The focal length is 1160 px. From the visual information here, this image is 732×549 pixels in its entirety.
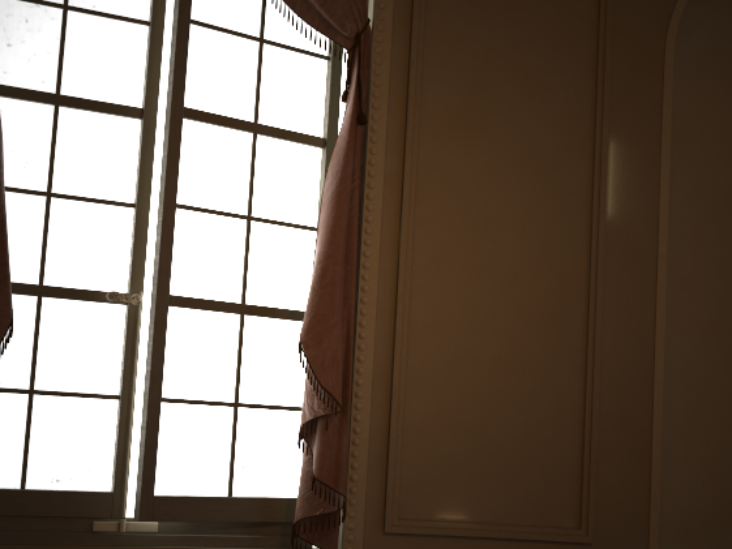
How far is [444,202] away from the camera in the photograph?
392 cm

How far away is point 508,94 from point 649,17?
1.86ft

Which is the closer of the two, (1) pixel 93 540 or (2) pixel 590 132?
(1) pixel 93 540

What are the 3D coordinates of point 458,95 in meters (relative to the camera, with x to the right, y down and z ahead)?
(0.32, -0.61, 3.98)

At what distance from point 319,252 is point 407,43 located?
80 centimetres

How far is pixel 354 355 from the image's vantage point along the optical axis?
3802 mm

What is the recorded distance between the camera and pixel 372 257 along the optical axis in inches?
152

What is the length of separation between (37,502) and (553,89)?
2192mm

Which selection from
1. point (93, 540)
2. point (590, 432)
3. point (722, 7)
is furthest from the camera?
point (722, 7)

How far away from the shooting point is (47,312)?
3.66m

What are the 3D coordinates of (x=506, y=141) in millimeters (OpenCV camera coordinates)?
(482, -455, 3980)

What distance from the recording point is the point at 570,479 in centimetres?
385

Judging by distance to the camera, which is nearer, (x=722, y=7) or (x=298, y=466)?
(x=298, y=466)

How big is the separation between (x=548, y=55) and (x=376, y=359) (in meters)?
1.22

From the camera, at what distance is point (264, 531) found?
12.7 feet

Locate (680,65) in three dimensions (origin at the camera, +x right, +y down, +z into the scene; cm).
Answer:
(114, -75, 421)

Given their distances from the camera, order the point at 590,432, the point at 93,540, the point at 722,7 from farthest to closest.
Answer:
the point at 722,7 > the point at 590,432 > the point at 93,540

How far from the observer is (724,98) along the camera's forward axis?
4.38 meters

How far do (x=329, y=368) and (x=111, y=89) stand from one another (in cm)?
117

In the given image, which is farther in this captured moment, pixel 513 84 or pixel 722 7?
pixel 722 7

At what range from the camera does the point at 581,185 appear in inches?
157

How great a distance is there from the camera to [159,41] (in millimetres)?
3878

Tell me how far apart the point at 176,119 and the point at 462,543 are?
167 centimetres
